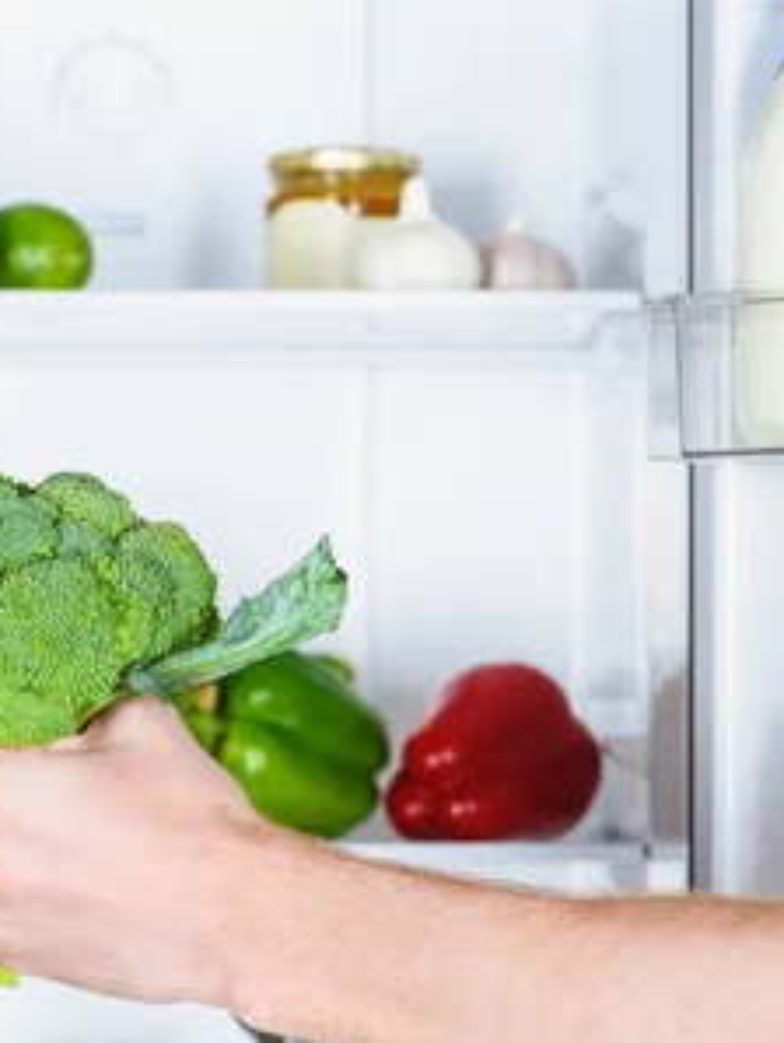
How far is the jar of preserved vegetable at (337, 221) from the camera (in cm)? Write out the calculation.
Edges: (268, 169), (417, 169)
Physical span: about 10.2 cm
Span in the image = 417 - 268 = 149 px
Focal length: about 3240 px
Distance from the camera = focal length * physical span / span in the image = 3240 * 10.2 / 149 = 221.8 cm
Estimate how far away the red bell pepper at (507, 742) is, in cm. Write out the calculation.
Edges: (390, 781), (601, 781)
Physical span: about 14.2 cm
Span in the image = 601 - 390 = 211 px
Distance from the camera = focal length * physical span / span in the image = 3240 * 14.2 / 211 = 218.0 cm
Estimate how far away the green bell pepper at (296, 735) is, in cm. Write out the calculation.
Edges: (249, 668), (355, 830)
Physical span: about 12.8 cm
Span in the image = sqrt((355 - 249)^2 + (830 - 668)^2) = 194 px
Distance from the camera = focal length * physical span / span in the image = 3240 * 12.8 / 194 = 213.8 cm
